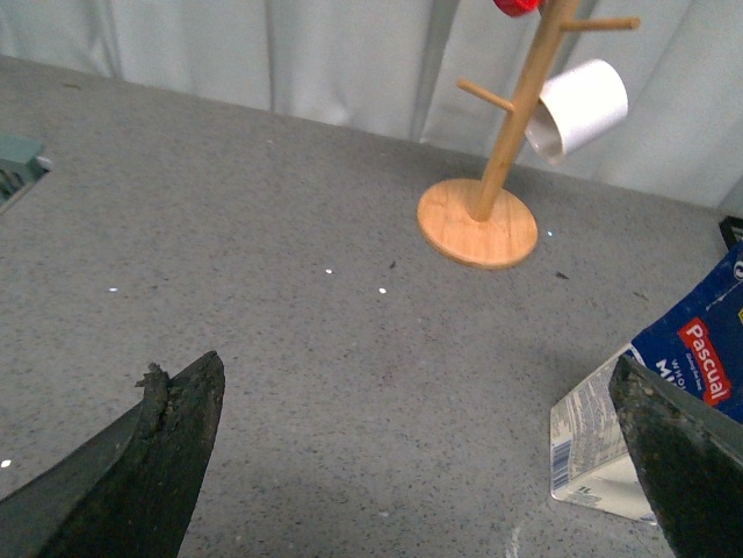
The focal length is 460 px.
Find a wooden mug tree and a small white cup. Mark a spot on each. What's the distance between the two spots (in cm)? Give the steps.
Wooden mug tree: at (473, 221), depth ≈ 49.0 cm
Small white cup: at (584, 99), depth ≈ 38.5 cm
Difference in the image plane ≈ 11.3 cm
Depth difference = 49.0 - 38.5 = 10.5 cm
Straight-line distance = √(difference in the image plane² + depth difference²) = √(11.3² + 10.5²) = 15.4 cm
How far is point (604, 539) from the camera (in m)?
0.313
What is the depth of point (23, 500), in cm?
6.1
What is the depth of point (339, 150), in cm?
56.3
